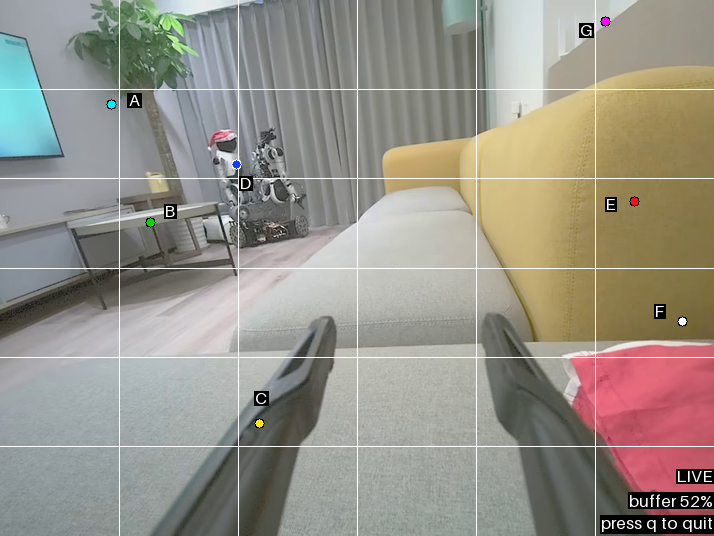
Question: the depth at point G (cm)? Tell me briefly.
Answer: Estimated at 140.6 cm.

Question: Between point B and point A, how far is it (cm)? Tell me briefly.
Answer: Straight line: 154.7 cm.

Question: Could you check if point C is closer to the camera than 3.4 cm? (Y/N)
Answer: N

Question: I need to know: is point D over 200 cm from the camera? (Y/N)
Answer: Y

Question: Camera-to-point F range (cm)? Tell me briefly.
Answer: About 46.6 cm.

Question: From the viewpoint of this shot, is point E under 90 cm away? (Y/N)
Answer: Y

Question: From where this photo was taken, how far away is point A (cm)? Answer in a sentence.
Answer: That's 308.5 cm.

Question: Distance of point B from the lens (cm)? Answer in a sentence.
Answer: The depth is 216.6 cm.

